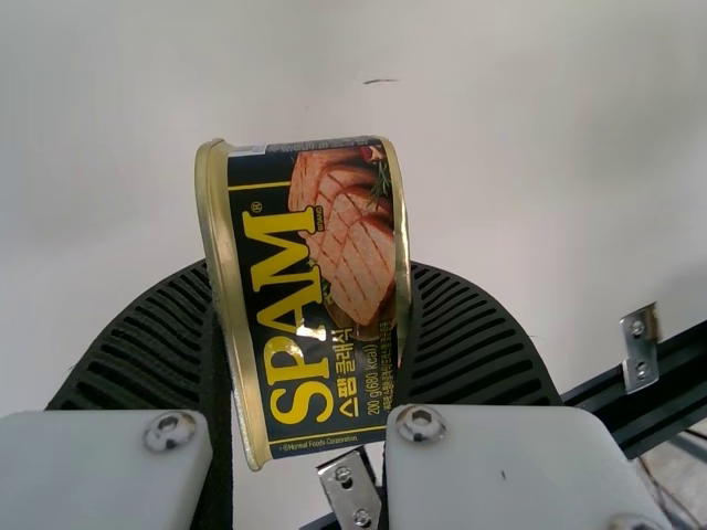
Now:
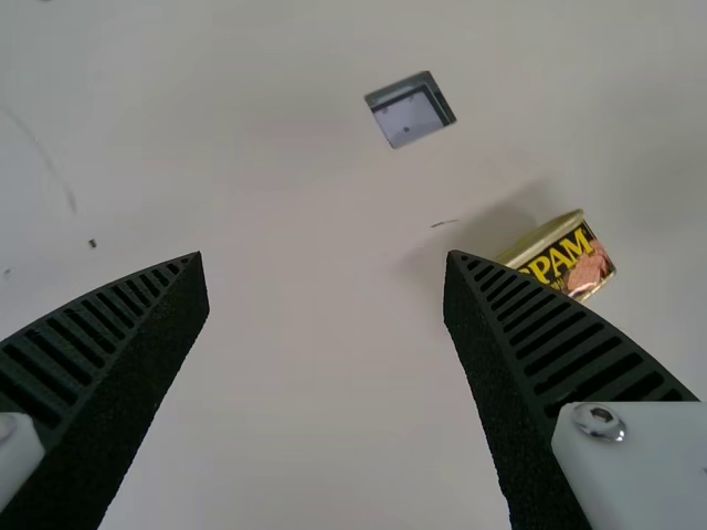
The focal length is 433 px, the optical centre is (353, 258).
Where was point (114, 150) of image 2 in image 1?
out of view
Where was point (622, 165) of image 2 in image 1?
[584, 49]
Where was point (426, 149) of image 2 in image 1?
out of view
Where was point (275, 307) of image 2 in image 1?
[169, 149]
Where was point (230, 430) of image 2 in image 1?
[108, 280]
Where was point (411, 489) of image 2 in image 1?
hidden
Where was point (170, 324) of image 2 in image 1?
on the gripper
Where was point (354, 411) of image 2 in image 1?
hidden
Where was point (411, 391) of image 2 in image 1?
hidden
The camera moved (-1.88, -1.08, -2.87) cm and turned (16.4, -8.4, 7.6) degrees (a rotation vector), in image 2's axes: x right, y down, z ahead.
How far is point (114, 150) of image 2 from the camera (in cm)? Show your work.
Same point in image 1: out of view, so can't triangulate
Estimated depth ≈ 31.6 cm
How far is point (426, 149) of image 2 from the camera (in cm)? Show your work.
Same point in image 1: out of view, so can't triangulate
Estimated depth ≈ 34.2 cm
